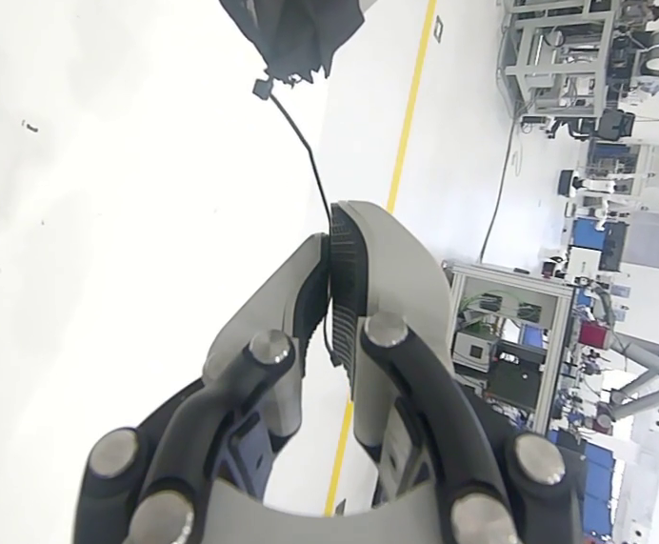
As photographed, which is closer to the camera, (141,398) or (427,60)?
(141,398)

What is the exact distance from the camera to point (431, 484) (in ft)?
0.229

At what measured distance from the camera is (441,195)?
2.972 metres

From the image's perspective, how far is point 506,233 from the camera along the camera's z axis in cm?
452.7

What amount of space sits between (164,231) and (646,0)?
461.3 cm

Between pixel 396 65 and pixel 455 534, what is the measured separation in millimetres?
2369

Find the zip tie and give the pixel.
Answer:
[300,138]

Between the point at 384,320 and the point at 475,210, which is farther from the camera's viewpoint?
the point at 475,210

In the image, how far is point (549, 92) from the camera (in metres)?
3.923

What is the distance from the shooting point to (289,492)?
214.9cm

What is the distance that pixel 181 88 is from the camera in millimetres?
422

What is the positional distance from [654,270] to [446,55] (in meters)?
4.620

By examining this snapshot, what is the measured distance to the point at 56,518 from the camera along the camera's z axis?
0.430m

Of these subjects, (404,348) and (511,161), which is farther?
(511,161)

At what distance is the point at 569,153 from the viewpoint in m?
5.796

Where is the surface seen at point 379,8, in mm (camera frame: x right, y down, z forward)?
(238, -1262, 1885)

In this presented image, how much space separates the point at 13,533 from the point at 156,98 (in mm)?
412

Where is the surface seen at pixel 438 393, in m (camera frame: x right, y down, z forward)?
(0.020, 0.022, 0.080)
